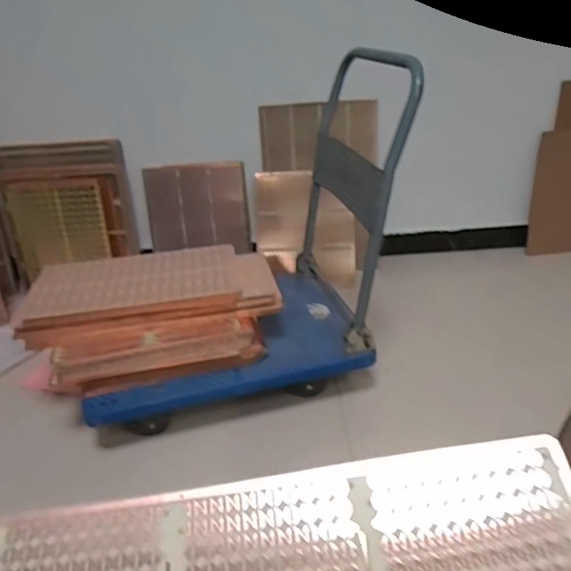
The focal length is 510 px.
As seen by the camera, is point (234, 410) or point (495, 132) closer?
point (234, 410)

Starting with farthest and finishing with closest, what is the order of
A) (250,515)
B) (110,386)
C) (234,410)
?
(234,410) > (110,386) > (250,515)

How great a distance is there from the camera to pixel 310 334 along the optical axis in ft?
4.213

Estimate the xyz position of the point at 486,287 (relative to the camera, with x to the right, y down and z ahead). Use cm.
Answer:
(79.8, 0.8, 201.7)

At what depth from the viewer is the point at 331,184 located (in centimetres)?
125.4

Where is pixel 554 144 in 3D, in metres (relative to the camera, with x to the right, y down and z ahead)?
(0.945, -0.495, 1.789)

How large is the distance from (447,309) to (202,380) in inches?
47.48

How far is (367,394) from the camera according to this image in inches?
52.00

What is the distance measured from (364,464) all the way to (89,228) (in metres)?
1.549

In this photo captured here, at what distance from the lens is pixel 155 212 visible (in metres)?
1.761

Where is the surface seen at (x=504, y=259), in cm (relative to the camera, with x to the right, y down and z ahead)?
(85.2, -10.0, 197.4)

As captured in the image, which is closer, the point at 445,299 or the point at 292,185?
the point at 292,185

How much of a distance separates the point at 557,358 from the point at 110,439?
1731mm

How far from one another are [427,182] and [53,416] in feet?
4.749

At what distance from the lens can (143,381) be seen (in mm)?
1107

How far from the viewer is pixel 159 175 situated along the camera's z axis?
1.709 m

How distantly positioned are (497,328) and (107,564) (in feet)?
6.572

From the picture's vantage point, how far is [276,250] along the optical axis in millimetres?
1850

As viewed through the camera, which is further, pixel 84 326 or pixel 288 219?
pixel 288 219

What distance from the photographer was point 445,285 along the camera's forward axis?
199.0cm

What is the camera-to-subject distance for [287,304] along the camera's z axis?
4.665 ft

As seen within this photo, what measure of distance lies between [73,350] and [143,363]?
0.147m

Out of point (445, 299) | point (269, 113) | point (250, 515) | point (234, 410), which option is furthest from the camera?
point (445, 299)
